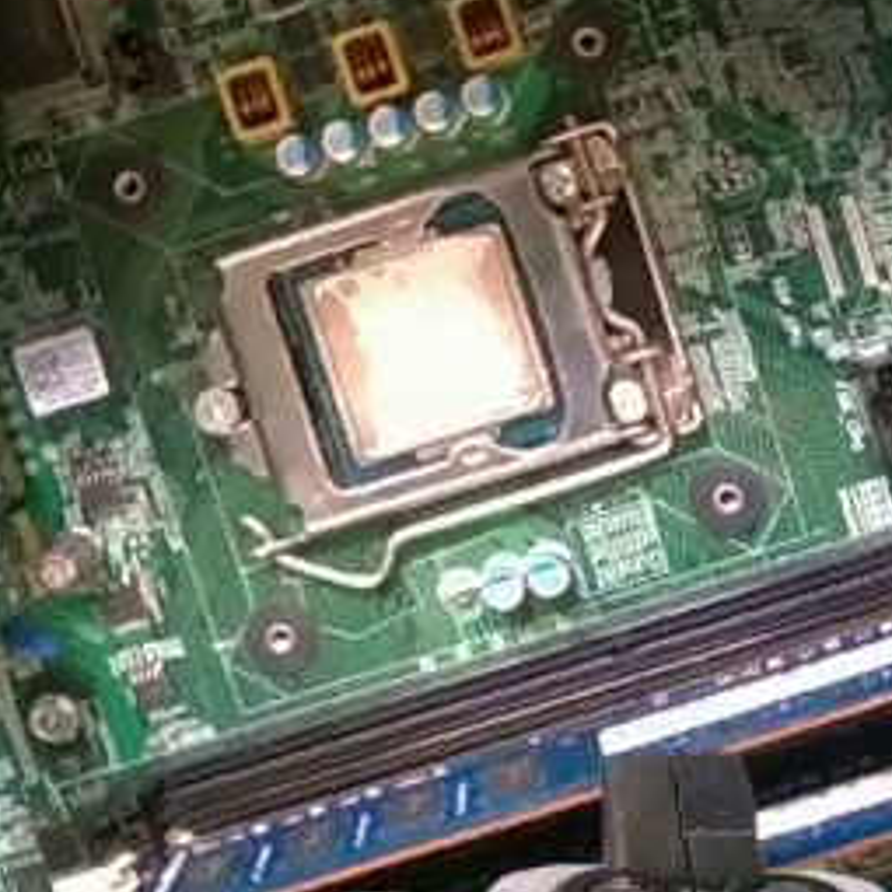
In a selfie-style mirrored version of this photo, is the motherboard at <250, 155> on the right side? Yes.
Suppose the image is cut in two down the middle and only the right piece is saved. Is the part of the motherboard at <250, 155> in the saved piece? No.
